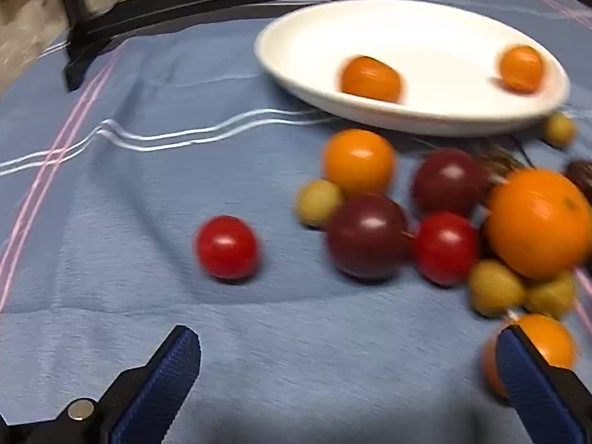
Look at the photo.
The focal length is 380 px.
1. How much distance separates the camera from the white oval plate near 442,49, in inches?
13.4 in.
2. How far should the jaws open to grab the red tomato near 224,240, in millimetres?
29 mm.
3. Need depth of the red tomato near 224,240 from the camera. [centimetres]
16.0 cm.
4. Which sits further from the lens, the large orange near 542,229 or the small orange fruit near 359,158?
The small orange fruit.
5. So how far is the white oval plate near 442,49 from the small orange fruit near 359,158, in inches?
8.9 in.
